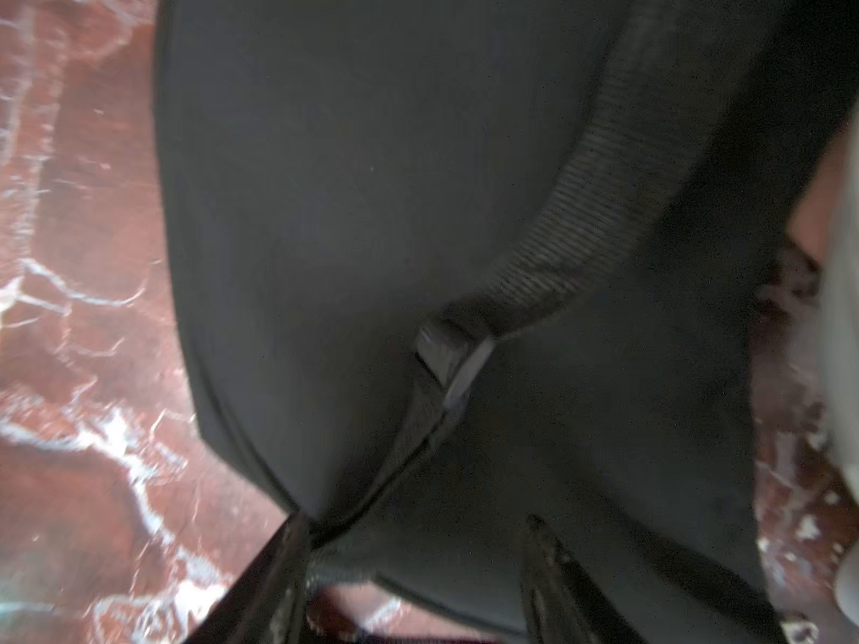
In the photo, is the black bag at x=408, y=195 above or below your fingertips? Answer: above
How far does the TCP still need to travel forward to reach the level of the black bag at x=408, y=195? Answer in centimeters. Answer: 5.0 cm
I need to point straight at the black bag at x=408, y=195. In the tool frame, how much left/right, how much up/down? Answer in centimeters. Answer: left by 0.2 cm / up by 7.2 cm
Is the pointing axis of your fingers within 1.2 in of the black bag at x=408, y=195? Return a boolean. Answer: false
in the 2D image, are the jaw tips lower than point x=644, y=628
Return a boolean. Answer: false
